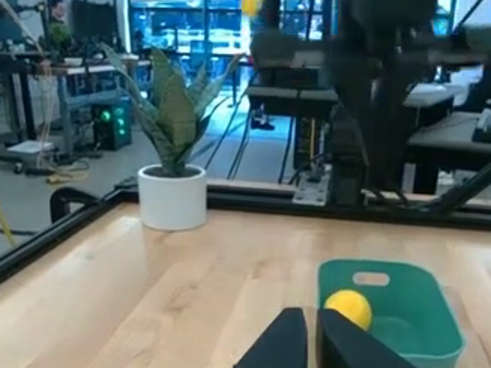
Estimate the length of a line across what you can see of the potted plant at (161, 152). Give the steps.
True size ≈ 22.1 cm
Edges: (154, 229), (170, 61)
Apparent size = sqrt((170 - 154)^2 + (229 - 61)^2) = 169 px
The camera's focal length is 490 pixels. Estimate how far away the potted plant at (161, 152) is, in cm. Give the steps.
Distance from the camera = focal length * true size / apparent size = 490 * 22.1 / 169 = 64.1 cm
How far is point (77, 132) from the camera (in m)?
4.457
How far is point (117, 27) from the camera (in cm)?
420.2
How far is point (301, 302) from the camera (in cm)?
49.8
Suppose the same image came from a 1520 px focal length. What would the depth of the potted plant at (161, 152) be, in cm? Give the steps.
Distance from the camera = focal length * true size / apparent size = 1520 * 22.1 / 169 = 198.8 cm
